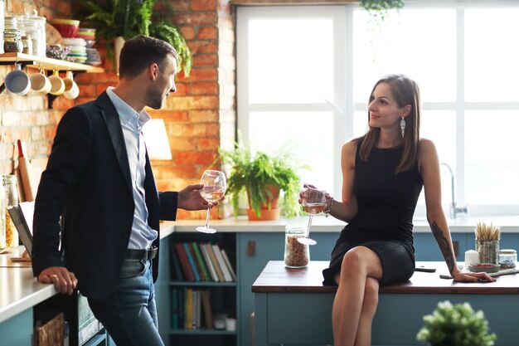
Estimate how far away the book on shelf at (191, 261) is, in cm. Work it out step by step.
Edges: (185, 242), (198, 281)
Actual span: about 23.5 cm
Span in the image = sqrt((198 - 185)^2 + (281 - 242)^2) = 41 px
Focal length: about 780 px
Distance = focal length * actual span / span in the image = 780 * 23.5 / 41 = 447.1 cm
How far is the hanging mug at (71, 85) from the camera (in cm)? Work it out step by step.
Edges: (71, 71), (71, 99)
Actual span: about 14.5 cm
Span in the image = 99 - 71 = 28 px
Distance = focal length * actual span / span in the image = 780 * 14.5 / 28 = 403.9 cm
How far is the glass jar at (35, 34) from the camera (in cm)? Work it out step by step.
Edges: (35, 14), (35, 55)
Actual span: about 18.6 cm
Span in the image = 55 - 14 = 41 px
Distance = focal length * actual span / span in the image = 780 * 18.6 / 41 = 353.9 cm
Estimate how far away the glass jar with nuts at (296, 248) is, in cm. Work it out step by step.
Edges: (296, 225), (296, 268)
Actual span: about 18.8 cm
Span in the image = 268 - 225 = 43 px
Distance = focal length * actual span / span in the image = 780 * 18.8 / 43 = 341.0 cm
